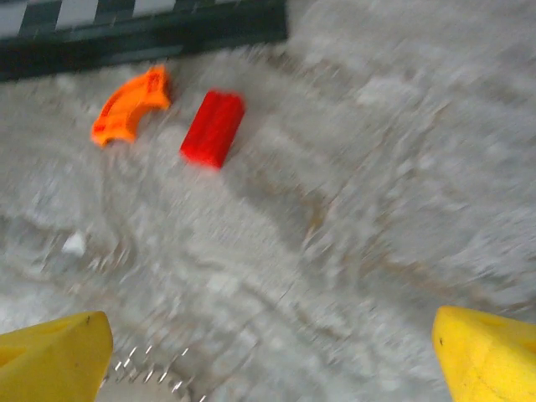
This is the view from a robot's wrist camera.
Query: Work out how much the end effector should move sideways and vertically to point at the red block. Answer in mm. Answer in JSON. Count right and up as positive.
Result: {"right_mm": -45, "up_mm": 12}
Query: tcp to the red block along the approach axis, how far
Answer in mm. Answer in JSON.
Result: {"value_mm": 193}
